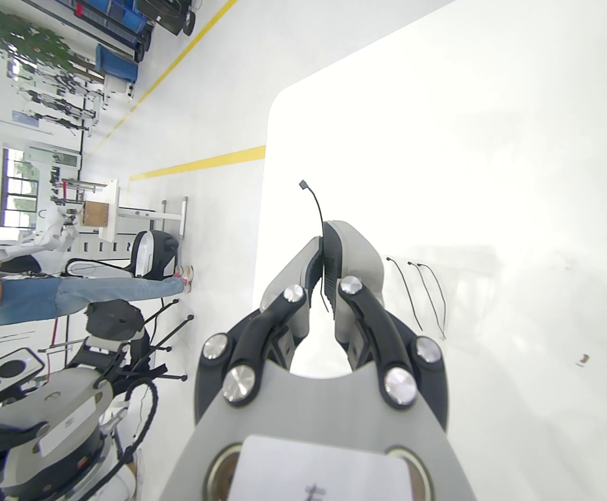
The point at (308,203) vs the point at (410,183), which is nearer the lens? point at (410,183)
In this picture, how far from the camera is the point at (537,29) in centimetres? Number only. 20.5
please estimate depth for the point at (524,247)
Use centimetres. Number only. 20.4
